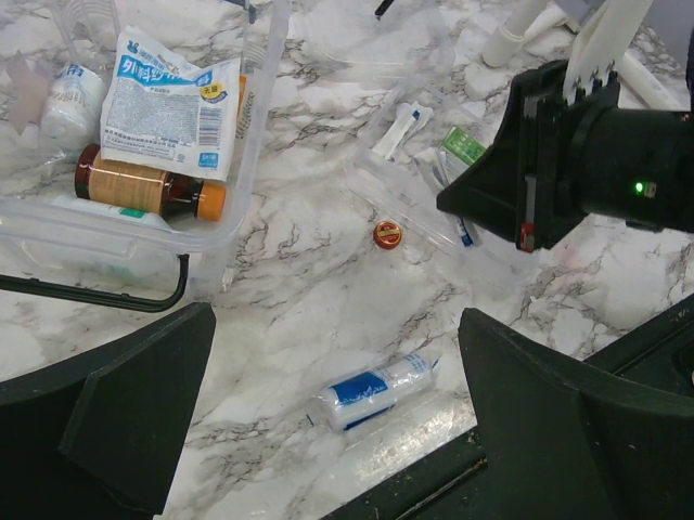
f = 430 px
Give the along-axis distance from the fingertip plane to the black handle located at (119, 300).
5.9 cm.
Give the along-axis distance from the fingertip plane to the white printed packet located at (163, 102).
20.7 cm.
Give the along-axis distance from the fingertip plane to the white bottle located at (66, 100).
18.9 cm.
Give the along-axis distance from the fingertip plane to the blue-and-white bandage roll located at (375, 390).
4.7 cm.
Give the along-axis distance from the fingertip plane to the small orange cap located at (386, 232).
18.9 cm.
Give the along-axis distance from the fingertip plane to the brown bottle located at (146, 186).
15.3 cm.
